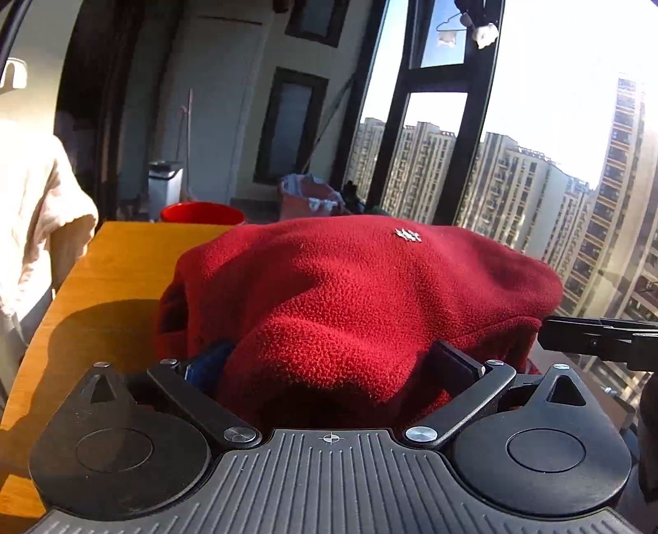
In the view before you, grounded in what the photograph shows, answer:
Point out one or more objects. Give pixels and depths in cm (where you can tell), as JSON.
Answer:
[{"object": "red bucket", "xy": [202, 214], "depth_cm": 127.0}, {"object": "wooden table", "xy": [103, 279], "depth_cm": 26.8}, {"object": "red fleece garment", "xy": [354, 304]}]

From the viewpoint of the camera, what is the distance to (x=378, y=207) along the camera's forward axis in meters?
1.85

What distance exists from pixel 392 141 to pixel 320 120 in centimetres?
82.4

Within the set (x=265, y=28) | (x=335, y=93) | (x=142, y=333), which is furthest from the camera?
(x=335, y=93)

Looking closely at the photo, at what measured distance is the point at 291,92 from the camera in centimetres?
219.1

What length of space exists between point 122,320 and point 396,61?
231.7 cm

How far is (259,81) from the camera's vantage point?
2.06m

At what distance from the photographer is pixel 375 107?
2.10 metres

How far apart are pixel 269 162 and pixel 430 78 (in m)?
1.48

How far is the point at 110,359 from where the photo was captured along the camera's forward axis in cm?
18.4

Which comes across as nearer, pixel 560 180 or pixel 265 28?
pixel 560 180

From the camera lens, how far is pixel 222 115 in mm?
2085

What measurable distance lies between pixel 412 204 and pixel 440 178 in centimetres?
27.1

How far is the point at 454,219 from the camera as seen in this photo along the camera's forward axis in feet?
4.42

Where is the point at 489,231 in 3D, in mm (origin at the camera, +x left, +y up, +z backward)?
(-696, 169, -1213)

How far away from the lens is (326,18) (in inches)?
75.59

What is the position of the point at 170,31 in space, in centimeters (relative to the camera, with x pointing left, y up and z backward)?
(121.8, 181.6, -156.6)

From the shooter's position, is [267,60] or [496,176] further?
[267,60]
